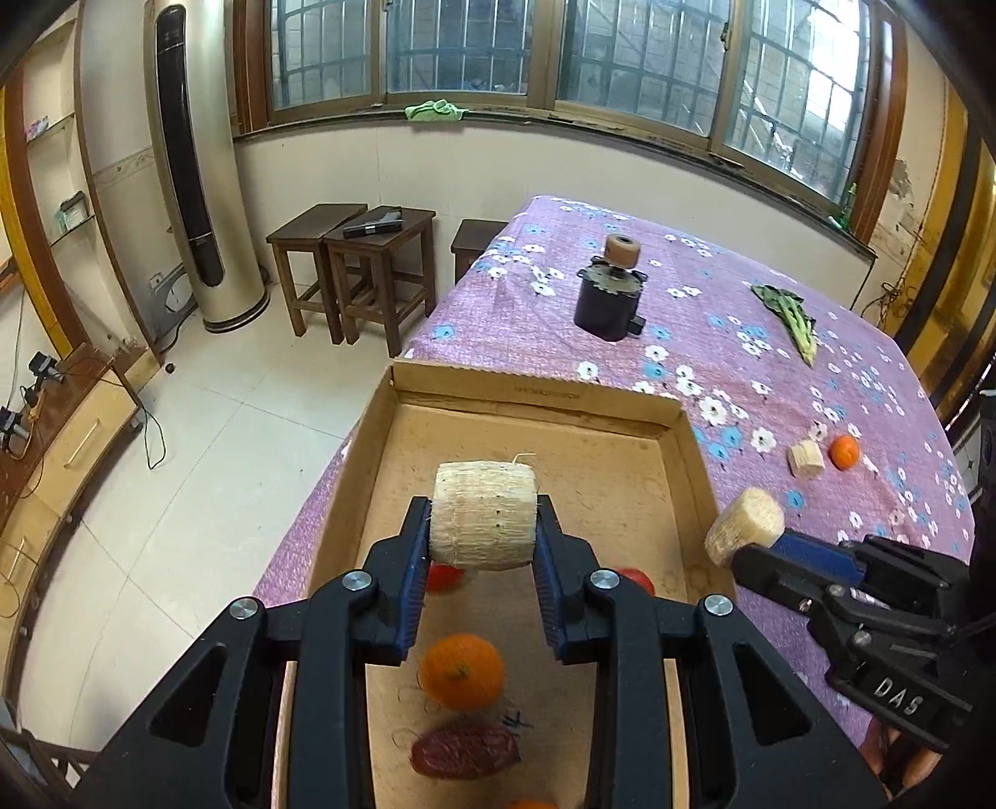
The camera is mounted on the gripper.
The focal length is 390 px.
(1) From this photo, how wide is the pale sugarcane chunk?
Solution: 0.029 m.
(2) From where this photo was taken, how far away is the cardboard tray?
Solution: 0.243 m.
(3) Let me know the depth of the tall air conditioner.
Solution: 0.974 m.
